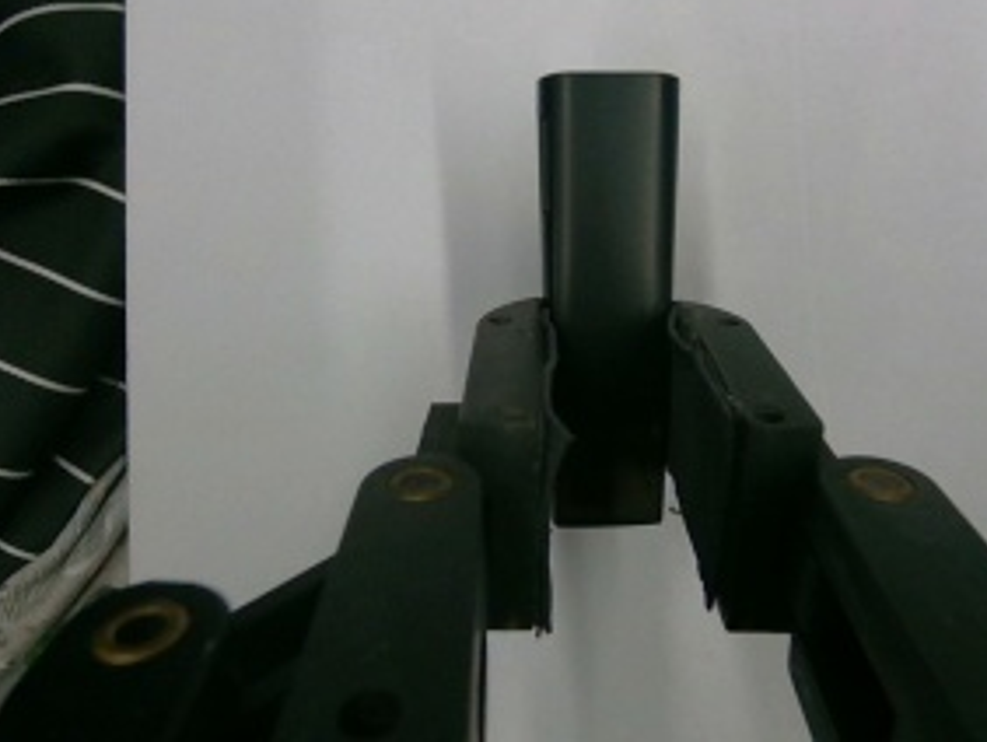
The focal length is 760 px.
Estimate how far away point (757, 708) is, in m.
0.129
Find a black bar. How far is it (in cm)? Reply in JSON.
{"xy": [610, 113], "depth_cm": 8.7}
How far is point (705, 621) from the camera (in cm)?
13.0
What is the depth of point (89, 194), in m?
0.195
